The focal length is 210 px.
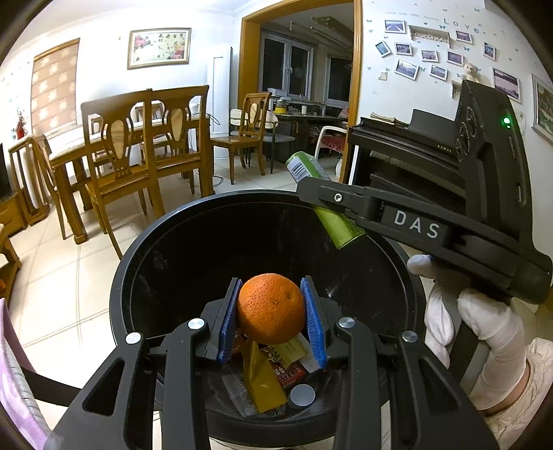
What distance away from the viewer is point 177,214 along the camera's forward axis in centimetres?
23.6

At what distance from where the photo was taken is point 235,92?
9.674ft

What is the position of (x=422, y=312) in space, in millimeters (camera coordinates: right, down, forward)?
(119, 62, 129)

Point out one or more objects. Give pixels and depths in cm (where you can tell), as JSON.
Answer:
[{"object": "tin", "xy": [337, 225]}, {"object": "white cap", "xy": [302, 395]}, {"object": "black piano", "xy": [415, 145], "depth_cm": 103.5}, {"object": "open black trash bin", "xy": [194, 249], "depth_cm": 26.2}]

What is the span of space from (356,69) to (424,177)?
4.095ft

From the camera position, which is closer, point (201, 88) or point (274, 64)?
point (201, 88)

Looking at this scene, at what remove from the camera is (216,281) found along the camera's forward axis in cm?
29.6

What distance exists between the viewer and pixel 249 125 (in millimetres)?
2430

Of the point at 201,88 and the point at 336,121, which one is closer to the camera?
the point at 201,88

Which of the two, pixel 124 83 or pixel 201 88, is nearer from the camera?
pixel 201 88

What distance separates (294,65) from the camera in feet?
11.476

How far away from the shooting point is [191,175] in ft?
6.979

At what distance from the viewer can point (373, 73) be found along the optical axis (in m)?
1.368

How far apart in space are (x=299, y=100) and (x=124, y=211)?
11.557 feet

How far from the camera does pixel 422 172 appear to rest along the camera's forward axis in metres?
1.144

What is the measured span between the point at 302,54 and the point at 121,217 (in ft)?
15.288

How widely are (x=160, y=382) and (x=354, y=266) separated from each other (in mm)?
234

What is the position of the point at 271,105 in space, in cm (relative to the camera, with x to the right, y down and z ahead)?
(-0.3, -215.3, 315.8)
